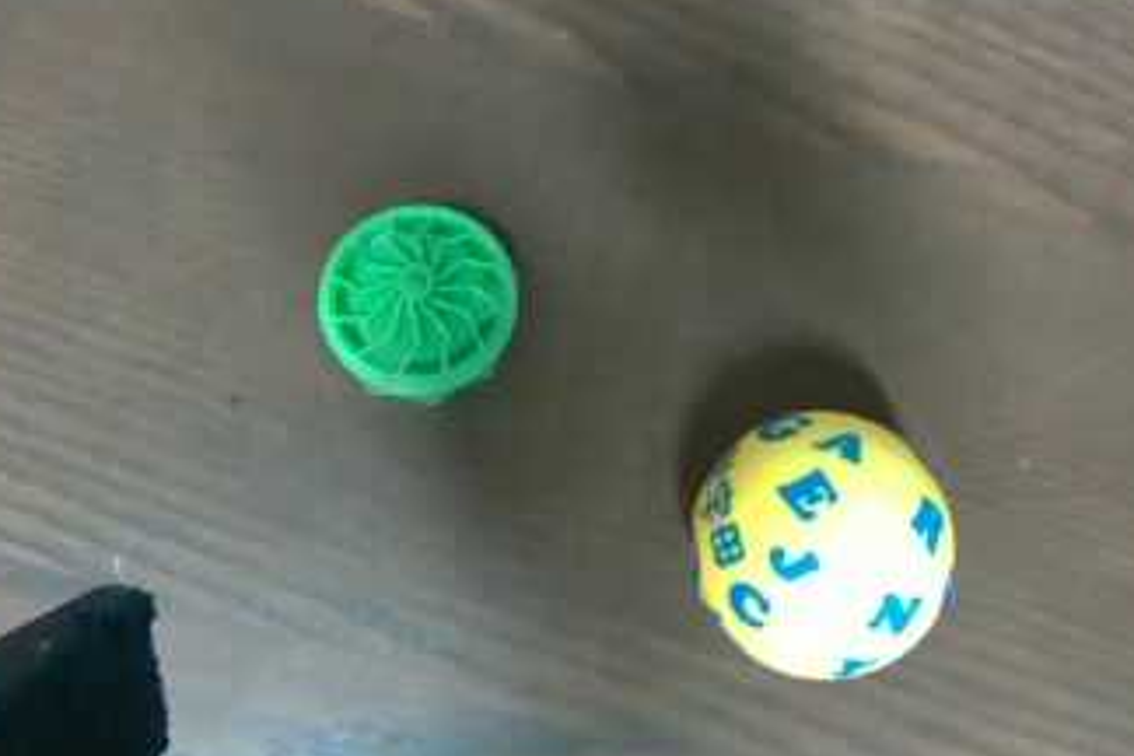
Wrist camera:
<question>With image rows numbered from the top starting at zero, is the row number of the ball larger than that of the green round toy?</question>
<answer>Yes</answer>
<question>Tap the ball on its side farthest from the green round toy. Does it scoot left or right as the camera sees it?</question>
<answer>Left</answer>
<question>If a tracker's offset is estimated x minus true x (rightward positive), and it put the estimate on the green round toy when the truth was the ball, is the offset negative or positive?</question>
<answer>Negative</answer>
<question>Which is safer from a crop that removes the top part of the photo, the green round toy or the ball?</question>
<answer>The ball</answer>
